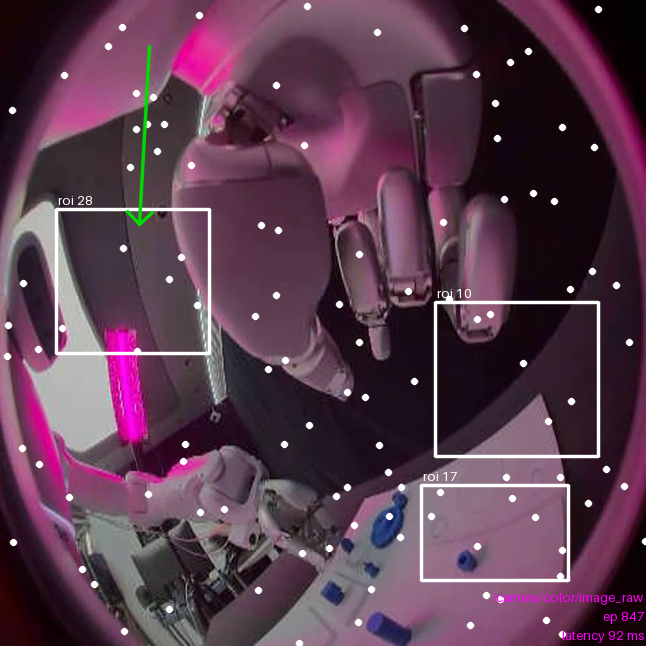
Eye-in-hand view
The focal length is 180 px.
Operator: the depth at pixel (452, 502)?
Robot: roughly 0.143 metres
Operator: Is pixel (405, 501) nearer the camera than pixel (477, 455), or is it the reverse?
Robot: pixel (477, 455)
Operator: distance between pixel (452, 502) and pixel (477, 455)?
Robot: roughly 0.056 metres
